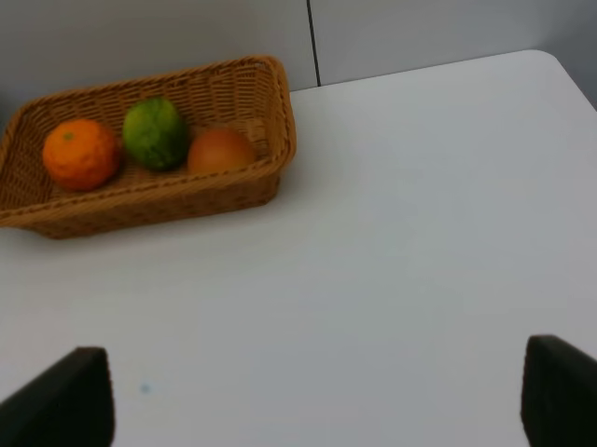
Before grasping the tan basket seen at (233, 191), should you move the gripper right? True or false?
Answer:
false
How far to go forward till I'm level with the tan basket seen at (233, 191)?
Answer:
approximately 15.4 inches
